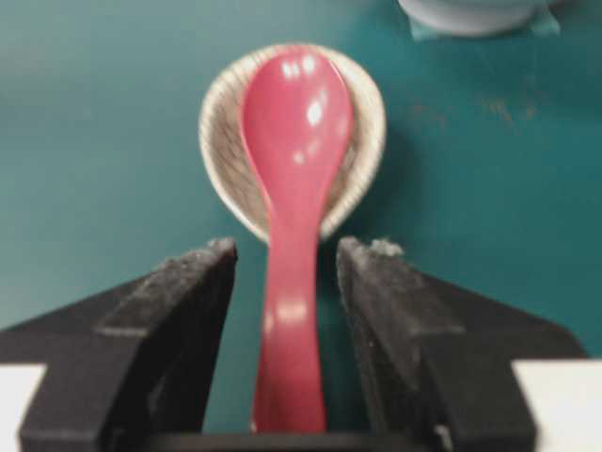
### 0.3 m — is the surface at (x=128, y=182) closer than that to the camera? Return a boolean.
true

### Which is more close to camera, the surface at (x=597, y=158) or the surface at (x=421, y=15)?
the surface at (x=597, y=158)

### How far away from the viewer does the surface at (x=377, y=120) sit? Give it in meters.
0.21 m

### What's the spatial distance between the surface at (x=377, y=120) and the surface at (x=597, y=158)? Give it in meters.
0.09 m

